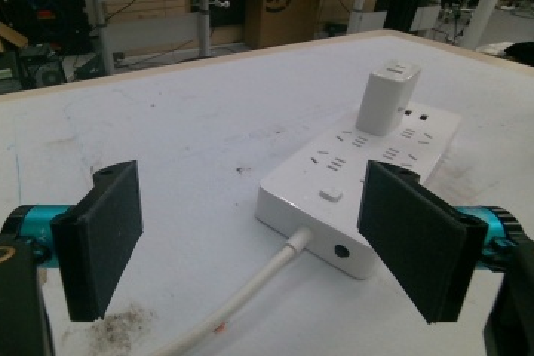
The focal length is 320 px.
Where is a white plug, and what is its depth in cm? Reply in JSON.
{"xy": [389, 91], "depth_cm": 24.4}
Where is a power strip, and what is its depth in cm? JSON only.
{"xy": [310, 190], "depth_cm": 21.1}
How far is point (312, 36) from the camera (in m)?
2.776
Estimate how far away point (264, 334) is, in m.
0.167
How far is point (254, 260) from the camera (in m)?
0.204
